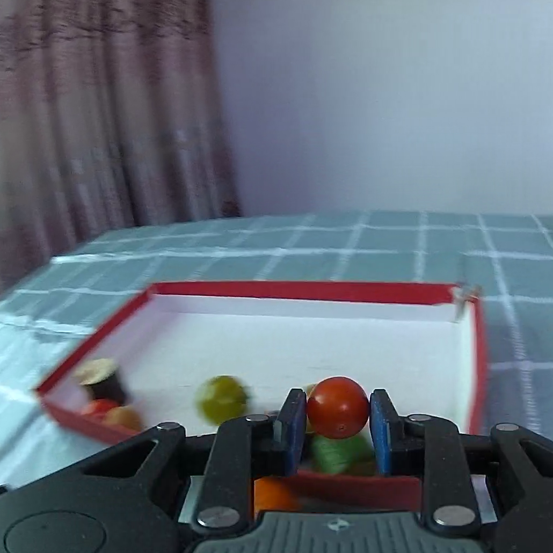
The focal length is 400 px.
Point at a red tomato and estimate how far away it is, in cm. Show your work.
Position in the image: (336, 409)
Opposite edges: (337, 377), (337, 438)
Size in pixels = 438 − 377 = 61 px
Real size ≈ 2.1 cm
Depth = focal length × real size / size in pixels = 400 × 2.1 / 61 = 13.8 cm
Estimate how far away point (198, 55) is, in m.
1.141
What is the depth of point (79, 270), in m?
0.570
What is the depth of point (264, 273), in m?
0.471
